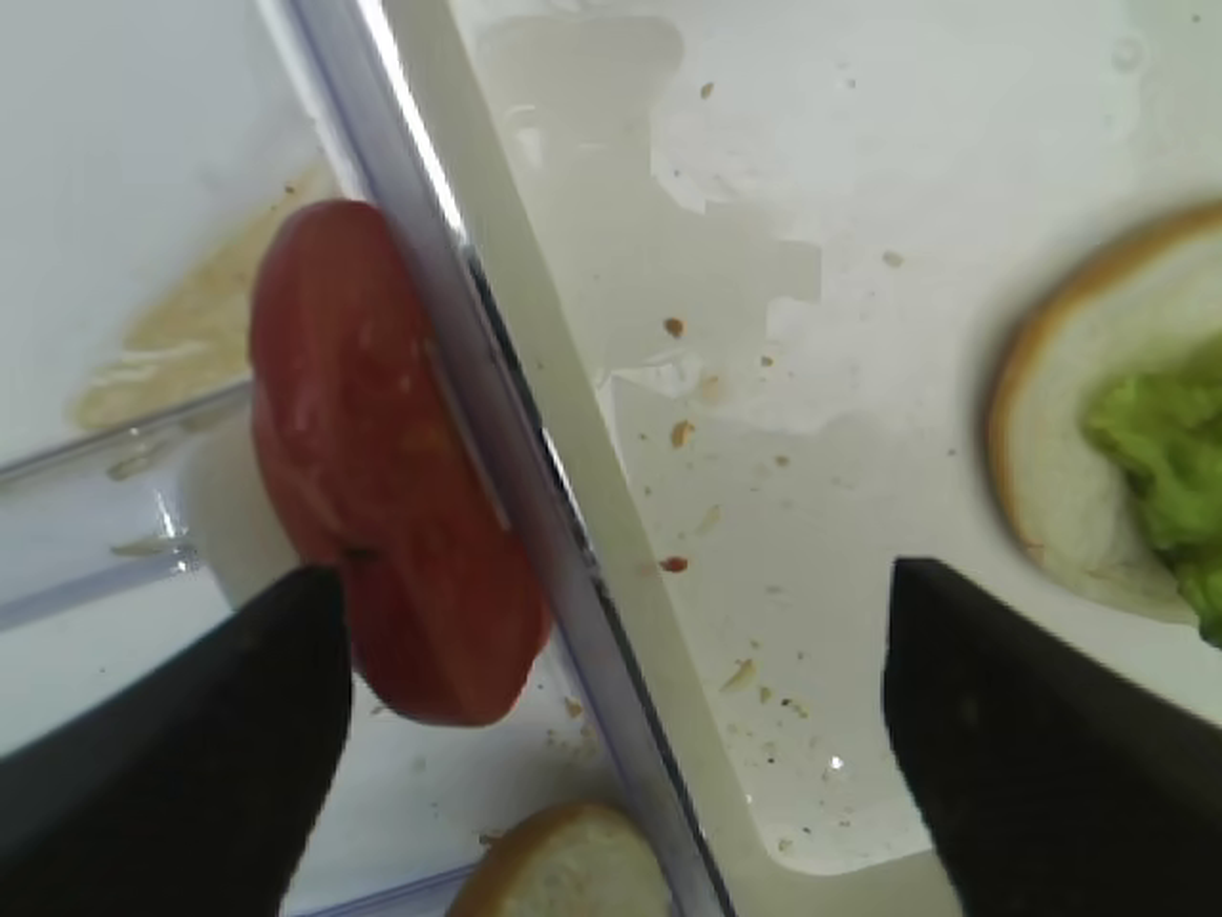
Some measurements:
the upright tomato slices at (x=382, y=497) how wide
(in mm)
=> 32 mm.
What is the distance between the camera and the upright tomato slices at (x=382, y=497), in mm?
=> 140 mm.
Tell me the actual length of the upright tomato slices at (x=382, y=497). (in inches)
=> 3.4 in.
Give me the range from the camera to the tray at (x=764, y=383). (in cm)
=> 19.5 cm.
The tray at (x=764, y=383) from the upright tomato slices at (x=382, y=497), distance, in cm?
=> 8.8 cm.
